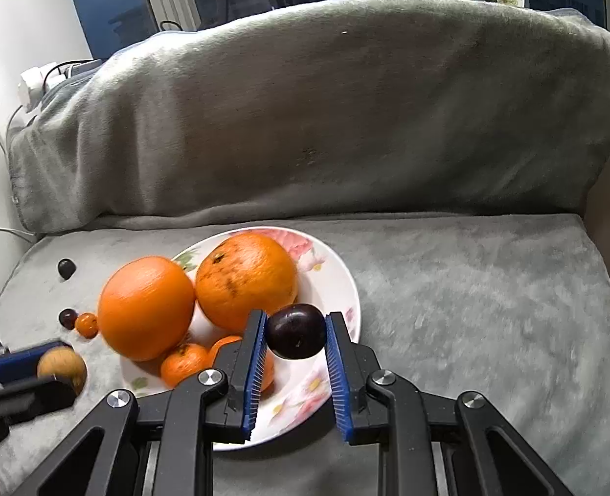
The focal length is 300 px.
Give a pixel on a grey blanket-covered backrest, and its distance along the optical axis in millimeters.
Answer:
(339, 121), 230 millimeters

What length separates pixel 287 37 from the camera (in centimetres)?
18.4

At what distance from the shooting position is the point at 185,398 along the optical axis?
66 mm

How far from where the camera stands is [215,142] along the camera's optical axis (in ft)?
0.84

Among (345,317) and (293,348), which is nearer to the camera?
(293,348)

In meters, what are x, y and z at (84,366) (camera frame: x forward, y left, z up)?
(0.106, 0.103, -0.057)

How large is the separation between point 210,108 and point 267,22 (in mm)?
89

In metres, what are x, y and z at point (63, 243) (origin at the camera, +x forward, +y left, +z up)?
(0.376, 0.392, 0.005)

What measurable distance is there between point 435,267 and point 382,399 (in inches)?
6.80

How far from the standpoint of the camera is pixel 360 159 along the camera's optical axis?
0.831 ft

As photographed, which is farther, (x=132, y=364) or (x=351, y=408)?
(x=132, y=364)

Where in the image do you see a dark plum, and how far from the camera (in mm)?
[296,331], 113 mm

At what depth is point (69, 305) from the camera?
27.3 cm

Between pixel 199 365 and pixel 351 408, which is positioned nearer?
pixel 351 408

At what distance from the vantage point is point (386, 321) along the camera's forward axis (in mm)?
201

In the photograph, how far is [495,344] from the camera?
16.7 centimetres

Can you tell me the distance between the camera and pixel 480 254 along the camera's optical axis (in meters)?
0.22

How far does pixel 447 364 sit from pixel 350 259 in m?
0.12

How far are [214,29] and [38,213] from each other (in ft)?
1.40
